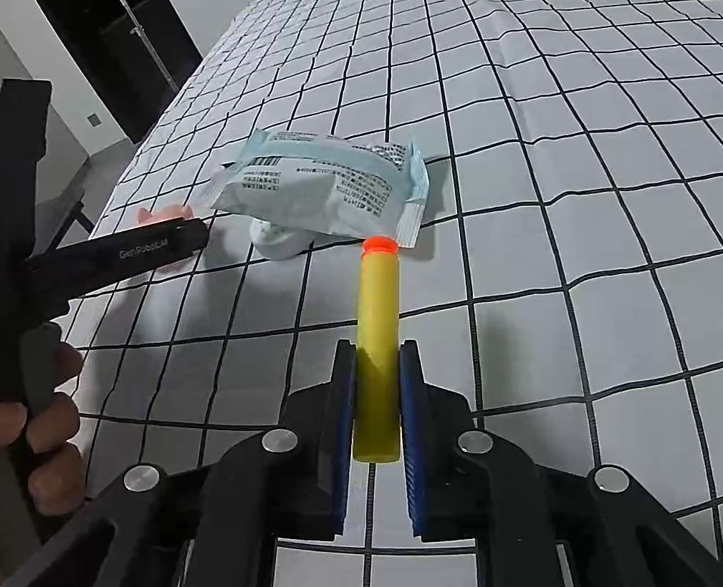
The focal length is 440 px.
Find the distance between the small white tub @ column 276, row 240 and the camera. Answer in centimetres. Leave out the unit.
22.0
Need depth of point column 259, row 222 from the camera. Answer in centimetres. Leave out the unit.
23.4
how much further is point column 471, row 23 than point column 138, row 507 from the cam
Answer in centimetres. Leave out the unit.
26.0
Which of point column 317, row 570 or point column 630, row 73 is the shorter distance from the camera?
point column 317, row 570
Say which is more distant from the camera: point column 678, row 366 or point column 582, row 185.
point column 582, row 185
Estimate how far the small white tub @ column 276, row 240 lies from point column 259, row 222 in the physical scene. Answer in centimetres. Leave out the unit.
2.1
